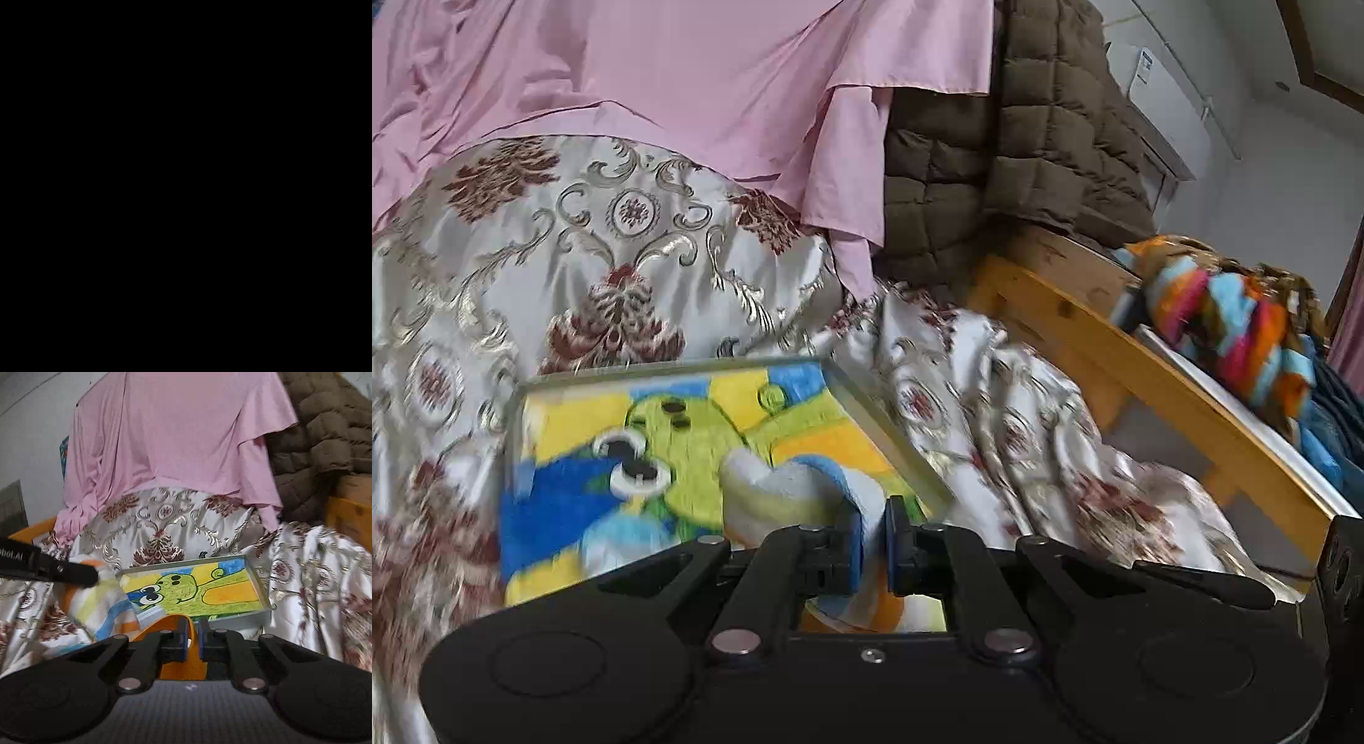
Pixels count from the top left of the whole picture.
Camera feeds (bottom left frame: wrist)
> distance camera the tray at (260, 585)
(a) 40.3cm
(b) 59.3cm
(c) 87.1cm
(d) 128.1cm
(a)
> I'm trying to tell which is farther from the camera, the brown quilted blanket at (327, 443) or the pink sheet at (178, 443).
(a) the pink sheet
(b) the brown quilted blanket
(a)
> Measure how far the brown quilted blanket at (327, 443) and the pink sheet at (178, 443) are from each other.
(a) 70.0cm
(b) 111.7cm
(a)
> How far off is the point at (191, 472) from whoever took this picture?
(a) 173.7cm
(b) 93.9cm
(b)
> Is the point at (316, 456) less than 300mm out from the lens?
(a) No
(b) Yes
(a)
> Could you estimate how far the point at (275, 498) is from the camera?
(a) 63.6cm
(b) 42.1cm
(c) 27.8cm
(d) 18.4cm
(a)
